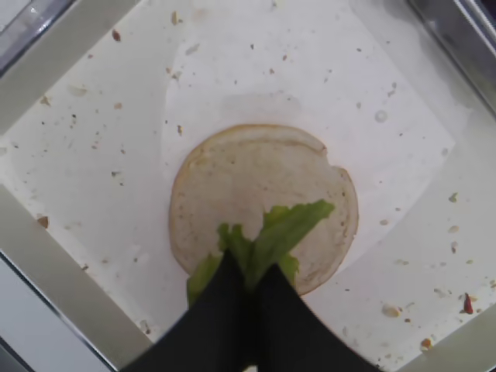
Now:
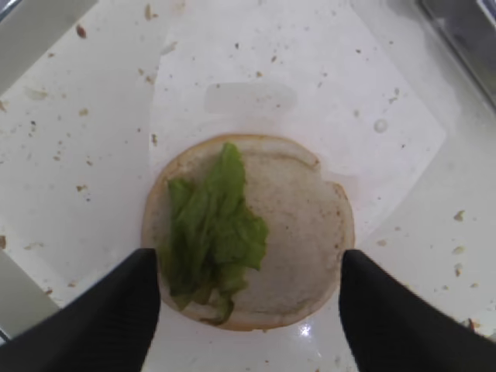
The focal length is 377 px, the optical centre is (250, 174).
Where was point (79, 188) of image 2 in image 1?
[114, 174]
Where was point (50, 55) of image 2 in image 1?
[90, 56]
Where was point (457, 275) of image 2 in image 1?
[453, 252]
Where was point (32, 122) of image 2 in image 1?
[73, 115]
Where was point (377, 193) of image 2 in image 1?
[379, 177]
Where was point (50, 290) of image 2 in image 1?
[87, 266]
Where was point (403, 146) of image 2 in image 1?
[401, 134]
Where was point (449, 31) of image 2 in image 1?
[439, 32]
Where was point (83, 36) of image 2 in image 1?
[118, 39]
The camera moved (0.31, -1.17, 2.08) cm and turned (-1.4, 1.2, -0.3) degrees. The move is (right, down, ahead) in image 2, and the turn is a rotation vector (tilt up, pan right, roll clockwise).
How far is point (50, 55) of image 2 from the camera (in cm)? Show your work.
Same point in image 1: (90, 56)
Lens distortion: small
Without the rotation = (90, 56) rotated by (1.4, -1.2, 0.3) degrees = (80, 44)
Shift in x = 80 − 50 = 30 px
Pixels from centre = 80 − 250 = -170 px
Depth = (focal length × move right − pixels from centre × move ahead) / shift = (377 × 0.31 − (-170) × 2.08) / 30 = (116.87 − (-353.6)) / 30 = 470.47 / 30 = 15.7 cm
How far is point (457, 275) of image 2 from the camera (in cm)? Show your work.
Same point in image 1: (453, 252)
Lens distortion: small
Without the rotation = (453, 252) rotated by (1.4, -1.2, 0.3) degrees = (442, 243)
Shift in y = 243 − 275 = -32 px
Pixels from centre = 243 − 174 = 69 px
Depth = (focal length × move down − pixels from centre × move ahead) / shift = (377 × (-1.17) − 69 × 2.08) / (-32) = (-441.09 − 143.52) / (-32) = -584.61 / (-32) = 18.3 cm
